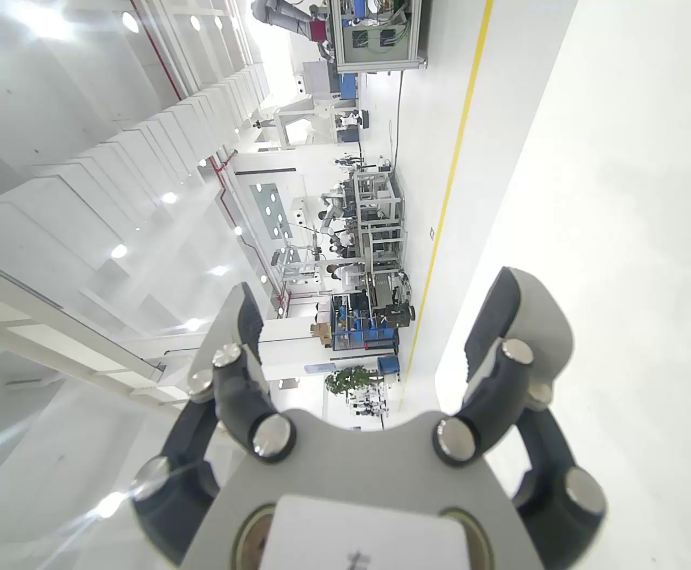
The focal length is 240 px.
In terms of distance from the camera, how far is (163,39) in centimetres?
408.3

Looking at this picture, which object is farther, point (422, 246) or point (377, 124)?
point (377, 124)

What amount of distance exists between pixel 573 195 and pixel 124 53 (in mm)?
6265

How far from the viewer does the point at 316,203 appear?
666.4 cm

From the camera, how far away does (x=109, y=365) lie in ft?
11.995

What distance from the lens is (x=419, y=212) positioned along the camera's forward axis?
3.294 m

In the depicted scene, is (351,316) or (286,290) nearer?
(351,316)

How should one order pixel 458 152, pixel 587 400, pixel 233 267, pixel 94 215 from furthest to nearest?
1. pixel 233 267
2. pixel 94 215
3. pixel 458 152
4. pixel 587 400

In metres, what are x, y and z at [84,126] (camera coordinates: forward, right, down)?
(3.420, -4.026, -2.004)

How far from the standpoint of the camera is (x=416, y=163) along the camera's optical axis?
10.416 ft

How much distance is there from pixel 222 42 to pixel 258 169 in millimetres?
2581

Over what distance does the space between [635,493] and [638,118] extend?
0.305 meters

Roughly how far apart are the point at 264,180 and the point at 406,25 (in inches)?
214.22

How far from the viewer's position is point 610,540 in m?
0.225

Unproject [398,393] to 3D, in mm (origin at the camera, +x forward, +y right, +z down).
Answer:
(5484, 743, 2907)

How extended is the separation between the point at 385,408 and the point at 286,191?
6.273 meters

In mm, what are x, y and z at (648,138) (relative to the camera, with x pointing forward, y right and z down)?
(173, 204, -93)

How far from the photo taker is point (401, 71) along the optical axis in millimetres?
3395

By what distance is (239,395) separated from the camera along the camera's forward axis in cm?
6.9

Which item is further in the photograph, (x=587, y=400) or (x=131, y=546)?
(x=131, y=546)

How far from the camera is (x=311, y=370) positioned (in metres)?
5.396

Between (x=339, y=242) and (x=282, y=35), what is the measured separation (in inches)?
192.91

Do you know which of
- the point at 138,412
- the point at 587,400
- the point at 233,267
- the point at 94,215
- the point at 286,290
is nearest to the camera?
the point at 587,400
